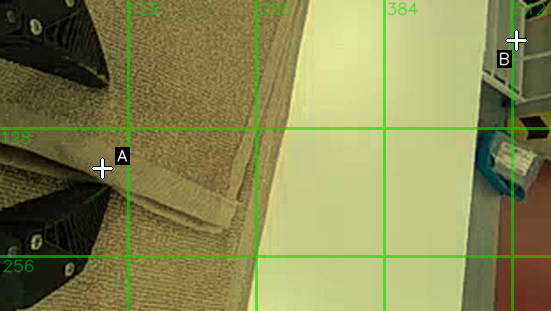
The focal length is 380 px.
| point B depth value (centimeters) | 194.4 |
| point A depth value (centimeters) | 17.9 |
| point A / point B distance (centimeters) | 224.7 |
